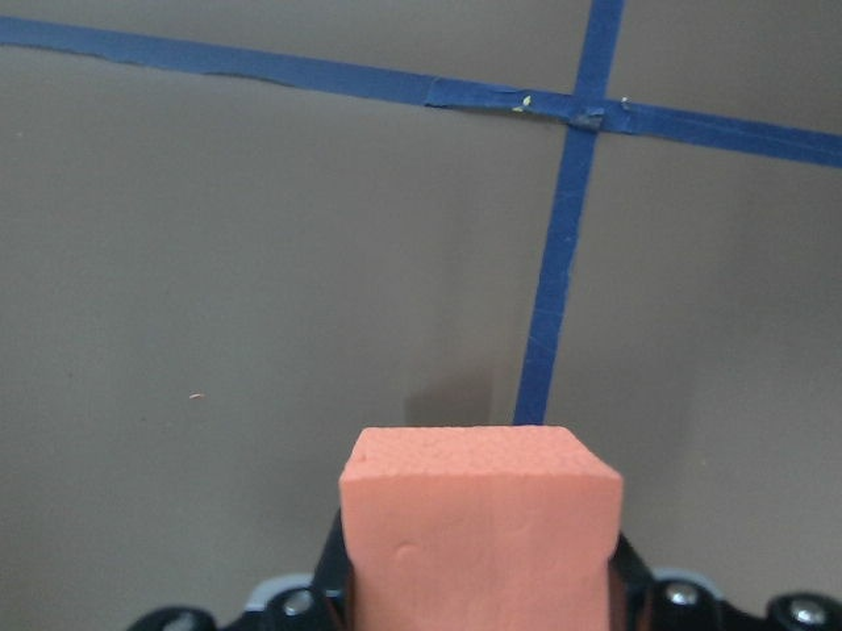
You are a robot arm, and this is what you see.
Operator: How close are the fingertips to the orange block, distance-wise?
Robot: Approximately 4.1 cm.
